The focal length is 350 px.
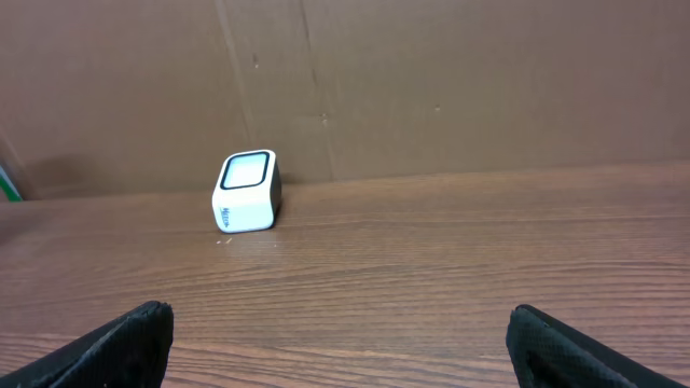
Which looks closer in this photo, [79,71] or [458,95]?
[458,95]

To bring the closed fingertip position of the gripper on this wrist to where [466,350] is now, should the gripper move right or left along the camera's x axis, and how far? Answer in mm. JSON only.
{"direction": "right", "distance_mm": 104}

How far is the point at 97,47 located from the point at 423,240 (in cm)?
68.0

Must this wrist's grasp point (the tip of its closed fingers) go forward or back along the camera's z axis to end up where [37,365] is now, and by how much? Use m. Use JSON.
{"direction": "back", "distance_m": 0.034}

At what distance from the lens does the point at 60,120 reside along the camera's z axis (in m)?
0.74

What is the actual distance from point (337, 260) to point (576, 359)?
372 millimetres

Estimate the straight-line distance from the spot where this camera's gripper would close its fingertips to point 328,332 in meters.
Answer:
0.26

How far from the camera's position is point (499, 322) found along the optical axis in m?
0.31

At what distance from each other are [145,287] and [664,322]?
53.8 centimetres

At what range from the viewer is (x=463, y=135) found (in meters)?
0.58

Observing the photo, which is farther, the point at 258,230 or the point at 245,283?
the point at 258,230

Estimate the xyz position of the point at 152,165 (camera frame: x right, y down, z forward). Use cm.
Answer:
(-40.3, -5.8, 74.0)

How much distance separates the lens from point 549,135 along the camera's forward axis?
1.802ft

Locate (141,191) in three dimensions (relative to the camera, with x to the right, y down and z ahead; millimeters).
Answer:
(-447, -3, 777)

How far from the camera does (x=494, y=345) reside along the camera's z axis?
290mm

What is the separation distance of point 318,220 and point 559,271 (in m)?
0.31

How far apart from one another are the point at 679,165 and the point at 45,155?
1.21m

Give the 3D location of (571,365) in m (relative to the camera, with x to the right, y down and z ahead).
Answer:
(0.046, 0.035, 0.069)

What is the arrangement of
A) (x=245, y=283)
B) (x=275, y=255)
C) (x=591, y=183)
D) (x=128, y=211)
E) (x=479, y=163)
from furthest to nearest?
1. (x=128, y=211)
2. (x=479, y=163)
3. (x=591, y=183)
4. (x=275, y=255)
5. (x=245, y=283)

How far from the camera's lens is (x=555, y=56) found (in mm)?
501

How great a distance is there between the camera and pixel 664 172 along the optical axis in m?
0.50

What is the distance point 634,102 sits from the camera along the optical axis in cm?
50.6

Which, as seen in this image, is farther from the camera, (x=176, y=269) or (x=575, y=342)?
(x=176, y=269)

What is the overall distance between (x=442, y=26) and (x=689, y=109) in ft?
1.21

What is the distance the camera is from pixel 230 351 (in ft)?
1.07

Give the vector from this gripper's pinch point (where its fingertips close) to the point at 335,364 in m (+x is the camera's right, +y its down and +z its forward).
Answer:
(-0.005, 0.112, 0.202)

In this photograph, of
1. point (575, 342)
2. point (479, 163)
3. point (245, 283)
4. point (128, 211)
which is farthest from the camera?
point (128, 211)
